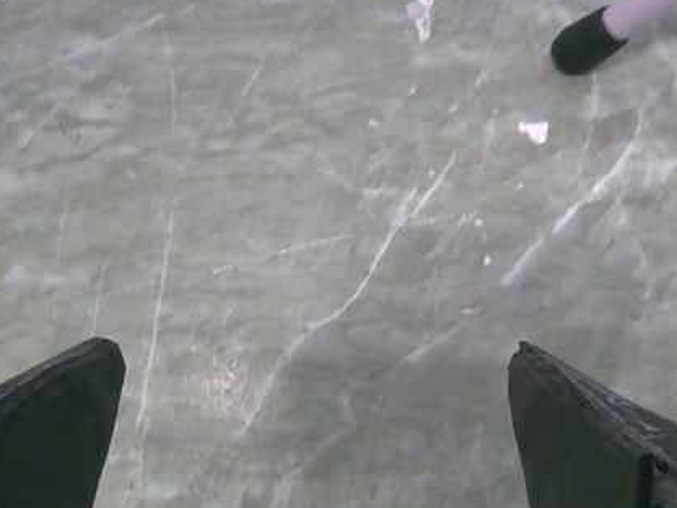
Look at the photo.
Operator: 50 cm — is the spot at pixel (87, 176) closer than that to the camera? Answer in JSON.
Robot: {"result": true}
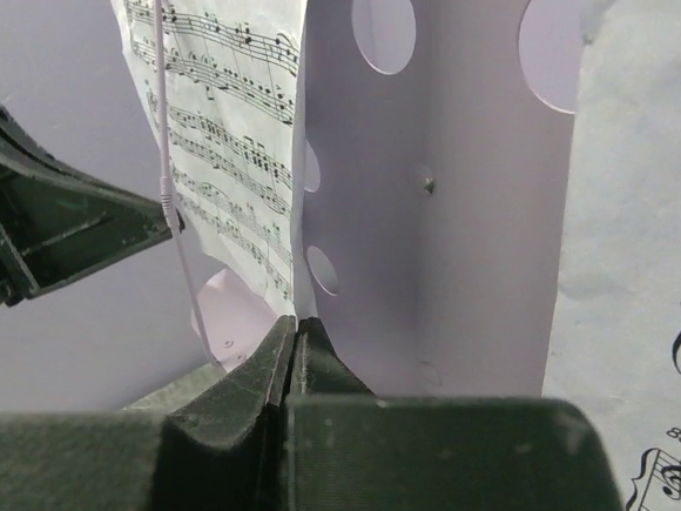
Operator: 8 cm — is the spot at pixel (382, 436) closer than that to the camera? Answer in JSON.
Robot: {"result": true}
